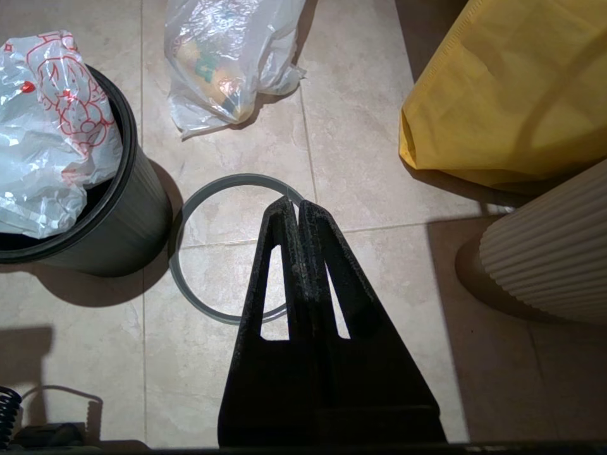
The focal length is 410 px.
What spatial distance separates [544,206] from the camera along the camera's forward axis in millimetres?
479

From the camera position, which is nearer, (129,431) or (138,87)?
(129,431)

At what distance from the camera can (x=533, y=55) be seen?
47.4 centimetres

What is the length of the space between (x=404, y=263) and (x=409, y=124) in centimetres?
23.1

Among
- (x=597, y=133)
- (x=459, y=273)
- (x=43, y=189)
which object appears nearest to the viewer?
(x=43, y=189)

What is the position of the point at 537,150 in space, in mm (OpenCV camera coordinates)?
(297, -99, 546)

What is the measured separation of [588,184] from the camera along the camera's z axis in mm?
420

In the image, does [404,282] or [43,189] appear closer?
[43,189]

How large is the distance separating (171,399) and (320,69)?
24.58 inches

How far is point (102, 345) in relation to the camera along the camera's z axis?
2.036ft

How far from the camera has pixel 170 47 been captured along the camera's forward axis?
0.704m

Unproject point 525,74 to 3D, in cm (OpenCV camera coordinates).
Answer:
(25.6, -17.7, 49.5)

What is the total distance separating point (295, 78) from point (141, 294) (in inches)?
18.12

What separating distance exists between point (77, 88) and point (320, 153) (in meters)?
0.400

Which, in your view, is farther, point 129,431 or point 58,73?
point 129,431

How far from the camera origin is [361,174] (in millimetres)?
717

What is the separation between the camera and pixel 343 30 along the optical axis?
790 mm

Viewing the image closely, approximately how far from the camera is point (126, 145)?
44.6 centimetres

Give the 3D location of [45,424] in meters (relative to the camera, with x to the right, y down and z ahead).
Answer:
(-0.393, 0.300, 0.583)

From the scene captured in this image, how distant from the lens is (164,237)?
25.79 inches

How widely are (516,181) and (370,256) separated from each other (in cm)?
25.1

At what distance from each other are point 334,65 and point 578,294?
0.540 metres

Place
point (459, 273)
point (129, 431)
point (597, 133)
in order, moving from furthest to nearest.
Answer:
point (459, 273) → point (129, 431) → point (597, 133)
